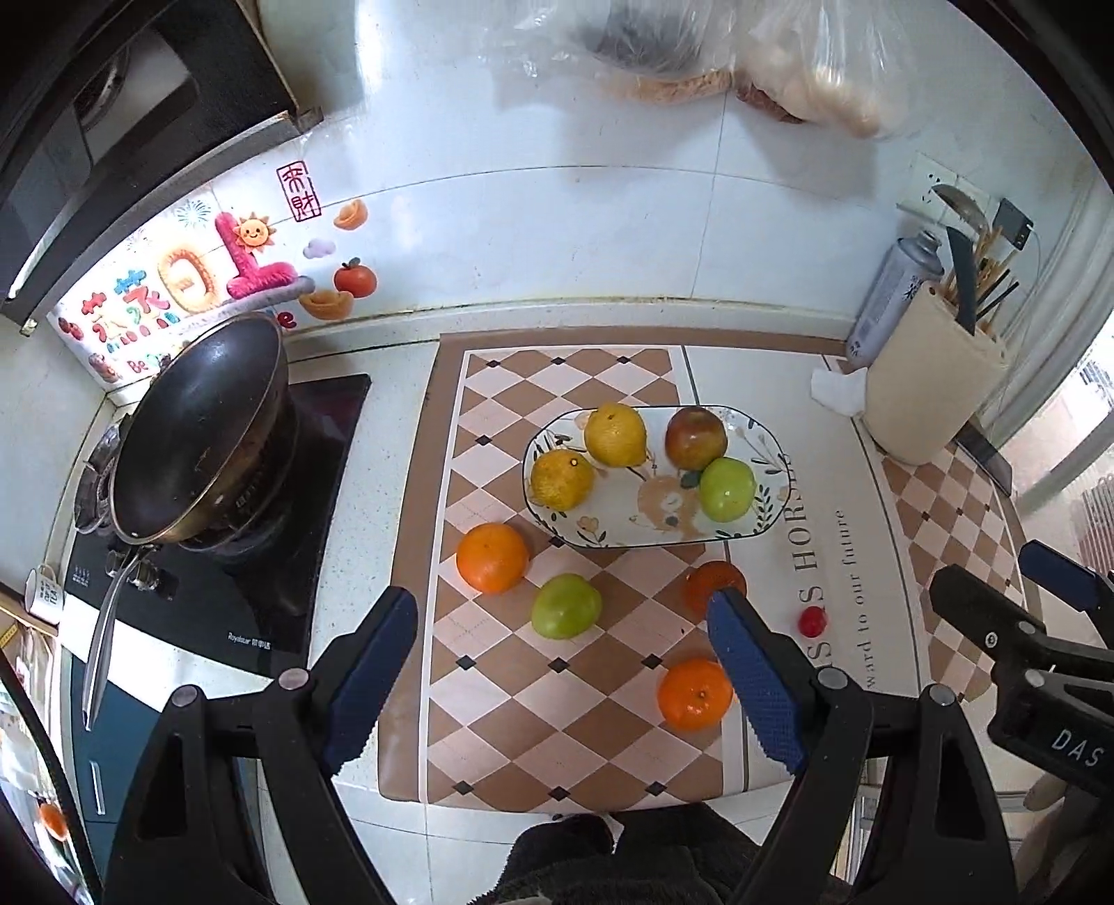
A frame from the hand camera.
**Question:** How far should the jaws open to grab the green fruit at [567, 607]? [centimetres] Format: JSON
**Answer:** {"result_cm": 5.7}

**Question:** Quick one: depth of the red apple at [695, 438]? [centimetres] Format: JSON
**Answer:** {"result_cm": 38.5}

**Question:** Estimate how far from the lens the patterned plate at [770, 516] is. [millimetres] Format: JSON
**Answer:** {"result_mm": 377}

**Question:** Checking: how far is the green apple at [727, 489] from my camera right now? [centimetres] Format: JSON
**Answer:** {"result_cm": 36.1}

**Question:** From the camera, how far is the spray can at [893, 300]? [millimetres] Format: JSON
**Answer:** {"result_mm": 392}

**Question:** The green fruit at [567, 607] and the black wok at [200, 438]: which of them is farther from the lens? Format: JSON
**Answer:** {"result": "black wok"}

